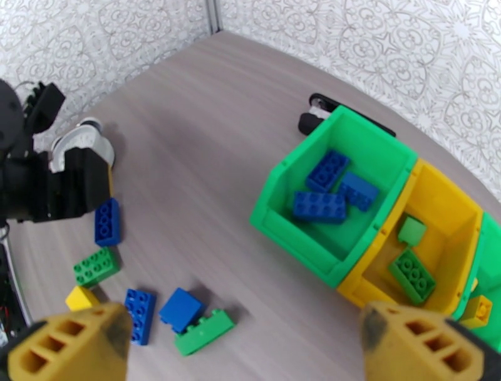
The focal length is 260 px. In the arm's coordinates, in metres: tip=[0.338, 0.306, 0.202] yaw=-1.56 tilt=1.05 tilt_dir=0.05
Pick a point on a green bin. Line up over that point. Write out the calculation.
Green bin: pixel (376, 145)
Spot straight below the gripper: (263, 334)
Error right in the image ~ 0.150 m
Error up in the image ~ 0.202 m
Image right, in the arm's axes = (cos(yaw), sin(yaw)) = (cos(-1.56), sin(-1.56)) = (0.011, -1.000)
Image up, in the arm's axes = (-sin(yaw), cos(yaw)) = (1.000, 0.011)
Move = error right * image right + error up * image up = 0.150 * (0.011, -1.000) + 0.202 * (1.000, 0.011) = (0.204, -0.148) m
Goal = tip + move = (0.338, 0.306) + (0.204, -0.148) = (0.542, 0.158) m
Distance to move = sqrt(0.204**2 + (-0.148)**2) = 0.252 m
Lined up before the move (within 0.02 m)? 0.252 >= 0.02, so no
